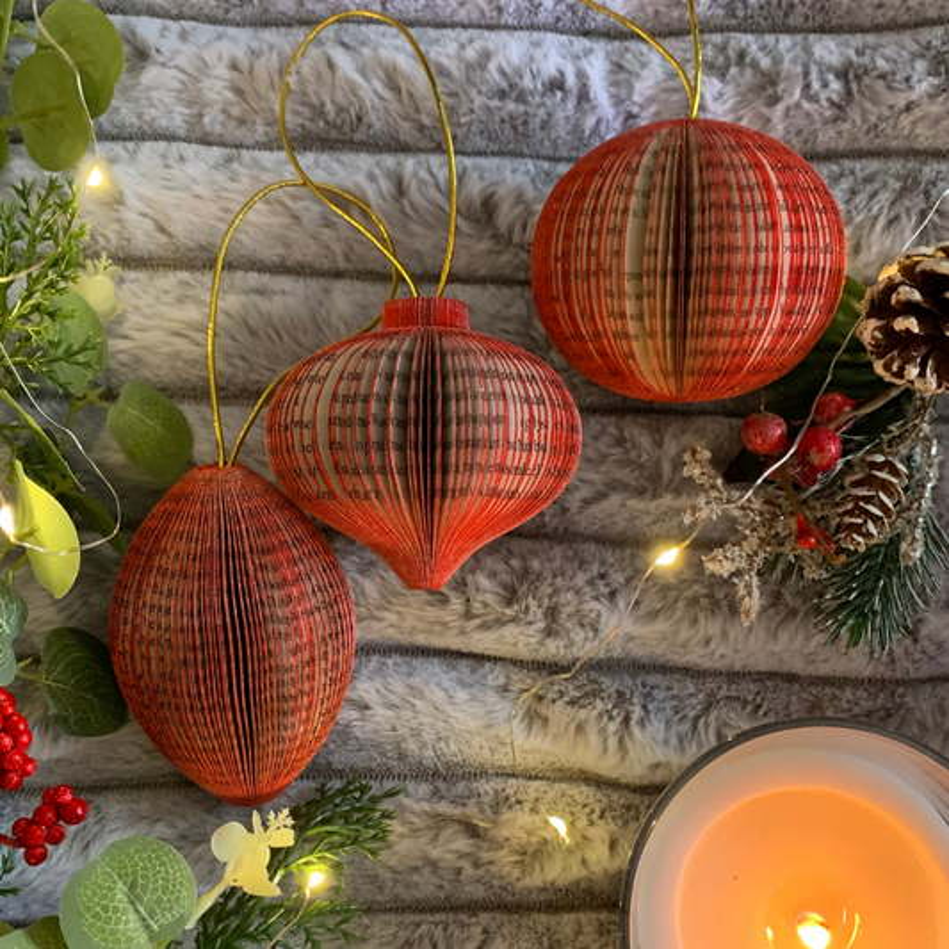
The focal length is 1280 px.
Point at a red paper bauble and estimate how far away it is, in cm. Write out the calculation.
Pixel: (234, 632)
Edge pixels: (216, 465), (248, 803)
Span in the image = sqrt((248 - 216)^2 + (803 - 465)^2) = 340 px
Real span ≈ 7.4 cm
Depth = focal length * real span / span in the image = 1280 * 7.4 / 340 = 27.9 cm
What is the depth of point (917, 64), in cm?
31.1
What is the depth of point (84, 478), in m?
0.314
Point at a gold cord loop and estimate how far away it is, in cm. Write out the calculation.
Pixel: (216, 303)
Edge pixels: (219, 463), (330, 186)
Span in the image = sqrt((330 - 219)^2 + (463 - 186)^2) = 298 px
Real span ≈ 6.8 cm
Depth = focal length * real span / span in the image = 1280 * 6.8 / 298 = 29.2 cm
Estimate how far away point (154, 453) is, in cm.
30.1
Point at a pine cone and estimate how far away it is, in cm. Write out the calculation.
Pixel: (869, 501)
Edge pixels: (850, 549), (889, 456)
Span in the image = sqrt((889 - 850)^2 + (549 - 456)^2) = 101 px
Real span ≈ 2.3 cm
Depth = focal length * real span / span in the image = 1280 * 2.3 / 101 = 29.1 cm
